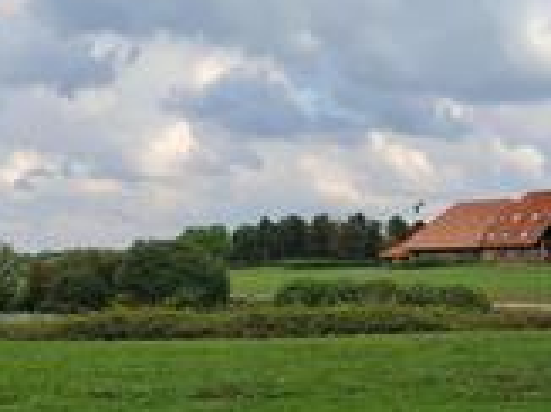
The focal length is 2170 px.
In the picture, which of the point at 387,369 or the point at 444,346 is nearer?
the point at 387,369

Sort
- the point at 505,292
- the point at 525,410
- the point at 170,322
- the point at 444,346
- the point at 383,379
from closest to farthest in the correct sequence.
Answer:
1. the point at 525,410
2. the point at 383,379
3. the point at 444,346
4. the point at 170,322
5. the point at 505,292

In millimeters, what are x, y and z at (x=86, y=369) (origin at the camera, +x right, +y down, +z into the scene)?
(-2102, 1821, 24069)

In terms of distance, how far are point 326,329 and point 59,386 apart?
66.8ft

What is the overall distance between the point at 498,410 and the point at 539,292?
5772cm

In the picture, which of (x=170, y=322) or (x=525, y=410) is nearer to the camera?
(x=525, y=410)

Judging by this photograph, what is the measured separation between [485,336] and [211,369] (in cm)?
797

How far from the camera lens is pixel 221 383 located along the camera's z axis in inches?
870

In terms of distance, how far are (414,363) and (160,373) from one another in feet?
10.5

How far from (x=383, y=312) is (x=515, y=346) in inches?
631

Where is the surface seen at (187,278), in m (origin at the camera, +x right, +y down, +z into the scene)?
(-3.10, 2.57, 76.45)

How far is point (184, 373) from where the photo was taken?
77.2 feet

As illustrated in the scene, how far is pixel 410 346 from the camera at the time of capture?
28.5 m

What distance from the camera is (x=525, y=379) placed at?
73.0 feet

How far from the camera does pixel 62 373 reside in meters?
23.5

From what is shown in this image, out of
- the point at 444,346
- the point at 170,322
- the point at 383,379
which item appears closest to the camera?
the point at 383,379

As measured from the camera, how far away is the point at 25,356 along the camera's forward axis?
27198mm

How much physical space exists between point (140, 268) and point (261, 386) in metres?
56.2

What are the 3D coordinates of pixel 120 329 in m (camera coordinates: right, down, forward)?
(-2.93, 2.33, 40.85)

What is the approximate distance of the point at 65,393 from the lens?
20.8 m

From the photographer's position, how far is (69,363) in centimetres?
2540

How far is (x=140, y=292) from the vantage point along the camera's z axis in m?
76.5
